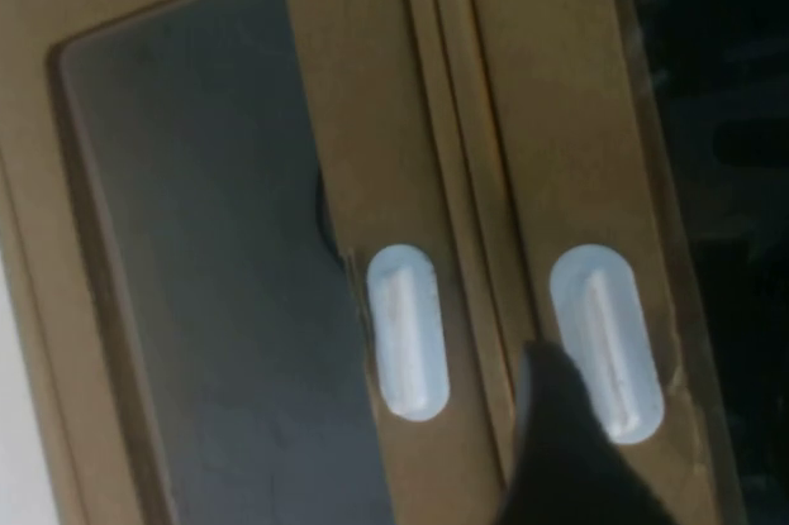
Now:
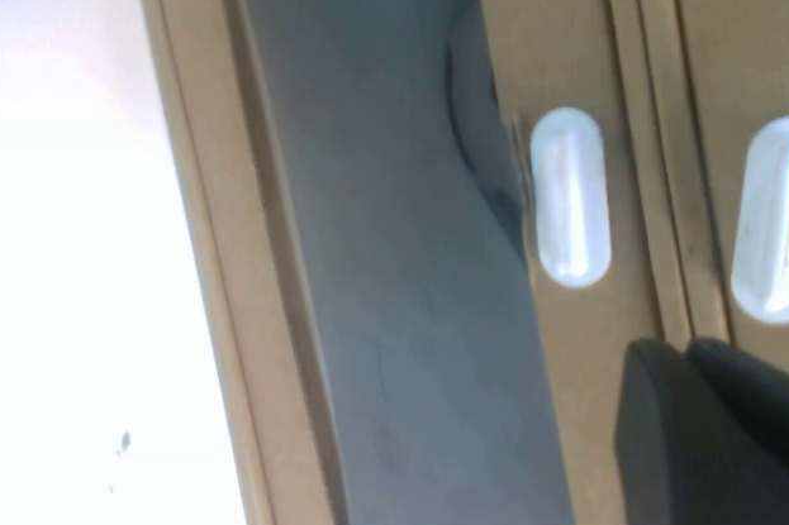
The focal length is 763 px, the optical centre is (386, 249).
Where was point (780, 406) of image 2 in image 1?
on the gripper
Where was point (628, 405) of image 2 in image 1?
on the gripper
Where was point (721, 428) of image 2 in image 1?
on the gripper
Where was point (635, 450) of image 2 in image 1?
on the gripper
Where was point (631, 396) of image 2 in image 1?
on the gripper
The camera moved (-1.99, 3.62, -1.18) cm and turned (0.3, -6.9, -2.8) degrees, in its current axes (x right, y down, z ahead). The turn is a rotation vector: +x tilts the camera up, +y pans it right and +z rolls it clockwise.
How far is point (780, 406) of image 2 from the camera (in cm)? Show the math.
In image 1: it moves with the camera, so can't triangulate
Estimated depth ≈ 8.9 cm
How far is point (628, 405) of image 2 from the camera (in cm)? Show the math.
In image 1: it moves with the camera, so can't triangulate
Estimated depth ≈ 11.3 cm
